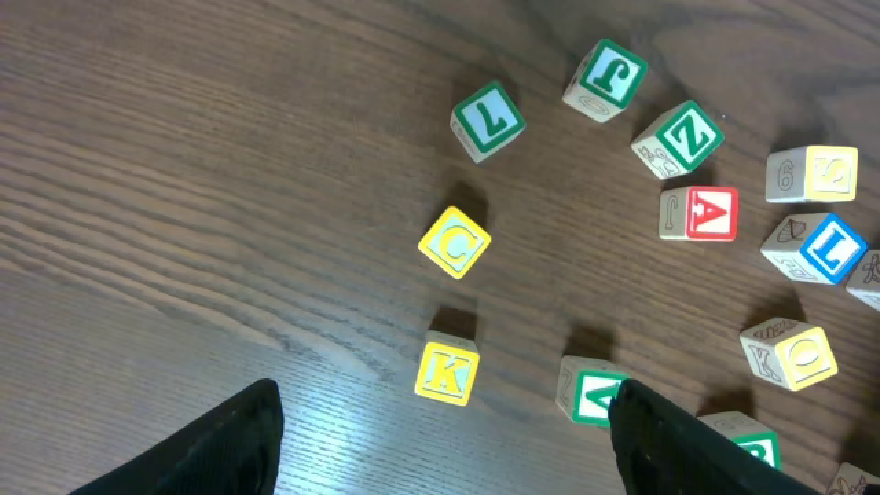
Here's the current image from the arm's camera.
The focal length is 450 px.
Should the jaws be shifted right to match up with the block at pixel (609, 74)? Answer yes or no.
Yes.

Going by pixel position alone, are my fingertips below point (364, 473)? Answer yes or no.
No.

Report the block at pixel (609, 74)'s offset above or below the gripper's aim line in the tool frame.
Up: 5 centimetres.

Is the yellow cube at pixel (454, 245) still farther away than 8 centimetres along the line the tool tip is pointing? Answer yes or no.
Yes.

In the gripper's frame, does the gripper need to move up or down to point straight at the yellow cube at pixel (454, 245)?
Down.

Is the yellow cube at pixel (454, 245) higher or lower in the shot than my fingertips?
Higher.

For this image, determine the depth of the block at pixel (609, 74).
~24 centimetres.

